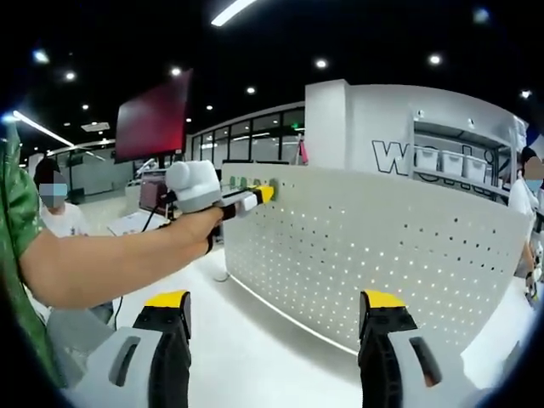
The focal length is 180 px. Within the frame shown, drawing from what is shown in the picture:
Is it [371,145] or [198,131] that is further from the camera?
[198,131]

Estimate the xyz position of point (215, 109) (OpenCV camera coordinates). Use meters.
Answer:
(-1.671, -2.842, 4.270)

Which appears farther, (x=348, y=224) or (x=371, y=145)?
(x=371, y=145)

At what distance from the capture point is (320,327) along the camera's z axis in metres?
0.34

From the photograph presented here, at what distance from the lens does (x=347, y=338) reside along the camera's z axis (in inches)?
11.34

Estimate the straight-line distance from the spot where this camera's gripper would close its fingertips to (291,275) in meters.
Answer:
0.26

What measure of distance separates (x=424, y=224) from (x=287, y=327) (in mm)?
371

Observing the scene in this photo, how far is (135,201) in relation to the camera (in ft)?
10.27

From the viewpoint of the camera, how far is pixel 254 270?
0.47 m

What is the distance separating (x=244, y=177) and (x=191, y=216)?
217mm

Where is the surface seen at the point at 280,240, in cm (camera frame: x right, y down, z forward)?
(1.2, 6.3, 37.8)

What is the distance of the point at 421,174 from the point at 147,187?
285.3 cm

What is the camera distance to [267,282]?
43.7 cm

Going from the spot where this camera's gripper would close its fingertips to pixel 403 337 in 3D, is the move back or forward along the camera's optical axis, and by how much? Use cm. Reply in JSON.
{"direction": "back", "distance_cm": 8.2}

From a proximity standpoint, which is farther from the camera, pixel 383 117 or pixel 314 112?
pixel 314 112

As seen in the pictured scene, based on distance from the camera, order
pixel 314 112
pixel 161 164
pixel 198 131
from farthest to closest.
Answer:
1. pixel 198 131
2. pixel 314 112
3. pixel 161 164

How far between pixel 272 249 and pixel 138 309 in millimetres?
429

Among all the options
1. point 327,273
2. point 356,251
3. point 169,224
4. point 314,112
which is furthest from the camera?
point 314,112

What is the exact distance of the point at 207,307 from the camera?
420mm

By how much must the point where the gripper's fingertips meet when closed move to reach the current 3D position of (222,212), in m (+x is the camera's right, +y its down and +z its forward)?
(-0.091, -0.052, 0.137)

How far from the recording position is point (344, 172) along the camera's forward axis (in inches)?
10.16

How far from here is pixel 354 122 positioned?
7.609 ft

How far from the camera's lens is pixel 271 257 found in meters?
0.41

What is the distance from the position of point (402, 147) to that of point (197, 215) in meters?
2.67

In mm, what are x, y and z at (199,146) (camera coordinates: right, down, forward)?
(-2594, -2189, 5500)

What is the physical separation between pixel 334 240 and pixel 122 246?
319 millimetres

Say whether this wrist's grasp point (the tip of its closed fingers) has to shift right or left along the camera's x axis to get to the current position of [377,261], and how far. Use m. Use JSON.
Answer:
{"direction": "right", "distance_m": 0.148}
